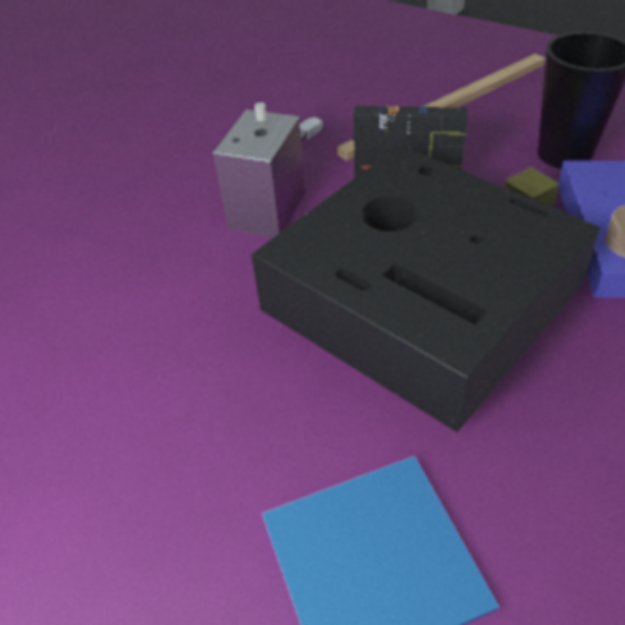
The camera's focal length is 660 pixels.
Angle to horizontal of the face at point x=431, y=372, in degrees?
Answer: 90°
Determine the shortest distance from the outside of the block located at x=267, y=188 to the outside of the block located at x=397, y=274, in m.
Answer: 0.045 meters
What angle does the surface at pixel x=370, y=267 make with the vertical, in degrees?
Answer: 90°
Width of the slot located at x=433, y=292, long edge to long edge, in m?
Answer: 0.015 meters
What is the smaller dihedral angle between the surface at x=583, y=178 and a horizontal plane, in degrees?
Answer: 0°
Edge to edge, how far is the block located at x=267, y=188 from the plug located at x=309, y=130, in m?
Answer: 0.068 meters
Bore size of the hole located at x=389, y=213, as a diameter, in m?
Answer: 0.040 meters
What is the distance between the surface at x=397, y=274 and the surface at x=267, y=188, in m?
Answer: 0.133 meters
